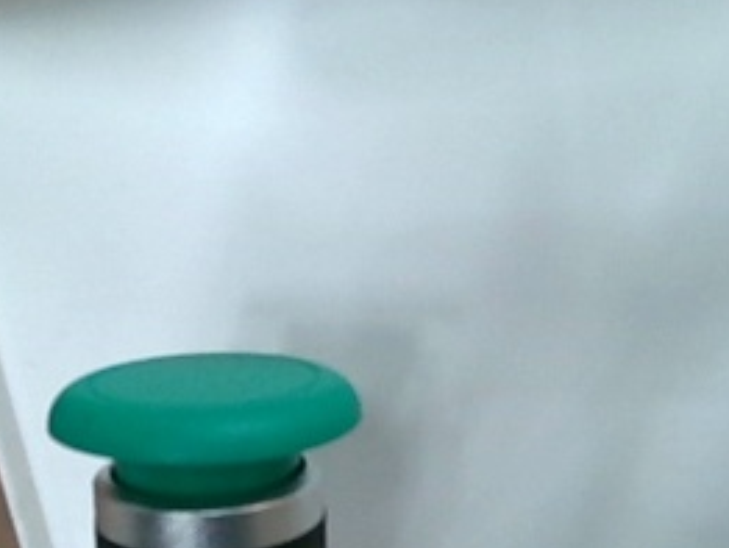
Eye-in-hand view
Query: How far away does the green button at (207, 532) sit from the point where this was shot in cm? No need to be exact. Format: JSON
Result: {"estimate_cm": 13}
Query: what is distance between the green button at (207, 532) and the spot at pixel (532, 226)
(Unit: cm) No need to be exact. Format: JSON
Result: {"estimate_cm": 13}
Query: Please report the distance between the lens and the spot at pixel (349, 315). (Unit: cm) No need to be exact. Format: JSON
Result: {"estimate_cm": 25}
Query: Estimate how far from the lens the spot at pixel (566, 101) is. (Unit: cm) No need to be exact. Format: JSON
Result: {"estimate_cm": 23}
Query: Camera-to-spot at pixel (546, 215) range in cm? No need to be exact. Format: JSON
Result: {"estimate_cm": 24}
Query: Kindly provide the distance between the spot at pixel (546, 215) and the spot at pixel (349, 315). (Unit: cm) No need to be exact. Format: JSON
Result: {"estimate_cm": 5}
Query: What's the distance from my viewpoint to the spot at pixel (140, 59) in cm? No need to be exact. Format: JSON
Result: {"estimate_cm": 24}
